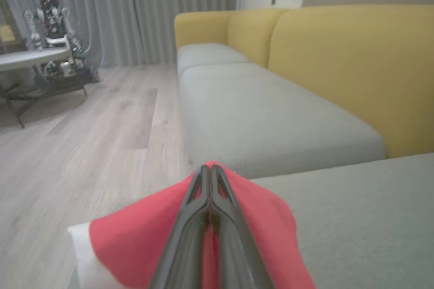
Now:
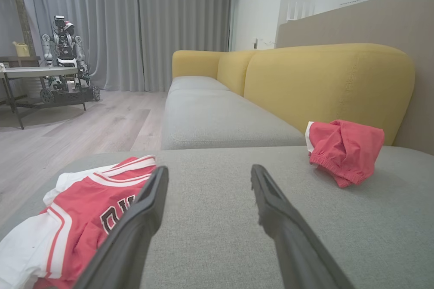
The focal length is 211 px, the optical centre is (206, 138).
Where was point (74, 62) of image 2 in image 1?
[65, 40]
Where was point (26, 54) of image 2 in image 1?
[11, 37]
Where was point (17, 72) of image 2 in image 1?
[5, 64]
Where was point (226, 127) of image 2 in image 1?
[283, 131]
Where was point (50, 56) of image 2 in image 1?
[38, 36]
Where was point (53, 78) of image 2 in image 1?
[45, 62]
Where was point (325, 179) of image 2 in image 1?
out of view
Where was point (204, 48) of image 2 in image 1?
[208, 5]
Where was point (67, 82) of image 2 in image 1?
[61, 65]
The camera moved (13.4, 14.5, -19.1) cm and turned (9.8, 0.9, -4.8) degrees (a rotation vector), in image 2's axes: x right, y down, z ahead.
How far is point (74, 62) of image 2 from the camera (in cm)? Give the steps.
Match in image 1: (65, 40)
Lens distortion: small
With the camera's turn undone = (65, 40) rotated by (-9.8, -0.9, 4.8) degrees = (76, 70)
Disparity in y = 70 - 62 = 8 px, too small to triangulate
Depth ~ 243.3 cm
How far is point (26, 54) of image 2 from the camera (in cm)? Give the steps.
Match in image 1: (11, 37)
Lens distortion: too large to triangulate
Depth ~ 233.9 cm
